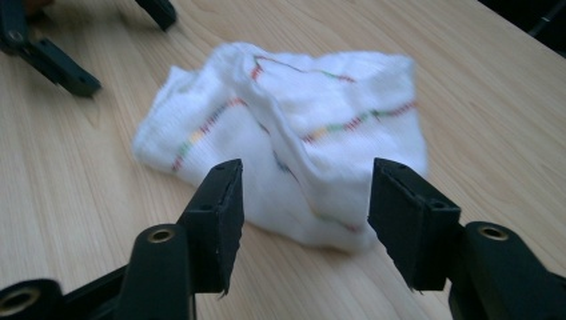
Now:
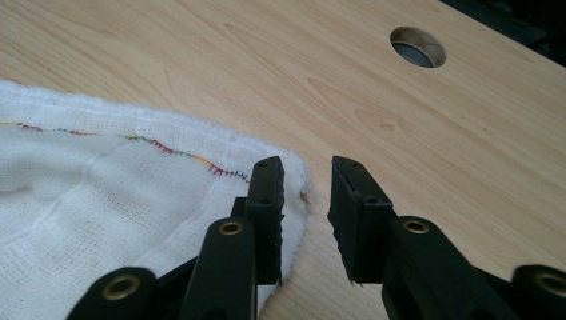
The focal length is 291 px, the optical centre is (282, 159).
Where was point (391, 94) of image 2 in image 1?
out of view
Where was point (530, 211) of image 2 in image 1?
out of view
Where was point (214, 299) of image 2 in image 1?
on the gripper
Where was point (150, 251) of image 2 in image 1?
hidden
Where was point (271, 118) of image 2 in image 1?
[513, 188]
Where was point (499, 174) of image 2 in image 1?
out of view
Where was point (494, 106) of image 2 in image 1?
out of view
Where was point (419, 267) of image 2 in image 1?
on the gripper
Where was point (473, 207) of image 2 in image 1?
out of view
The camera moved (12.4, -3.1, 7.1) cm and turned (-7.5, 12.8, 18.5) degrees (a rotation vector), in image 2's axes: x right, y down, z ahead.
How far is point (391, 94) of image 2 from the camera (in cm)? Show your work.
Match in image 1: out of view, so can't triangulate
Depth by eye ≈ 20.8 cm
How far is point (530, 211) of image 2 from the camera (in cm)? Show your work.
Match in image 1: out of view, so can't triangulate
Depth by eye ≈ 17.9 cm
